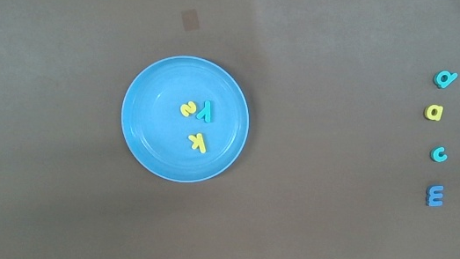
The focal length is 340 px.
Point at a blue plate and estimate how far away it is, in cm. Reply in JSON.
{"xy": [161, 129], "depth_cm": 55.1}
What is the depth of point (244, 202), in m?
0.58
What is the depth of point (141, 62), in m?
0.54
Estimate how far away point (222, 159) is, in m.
0.55
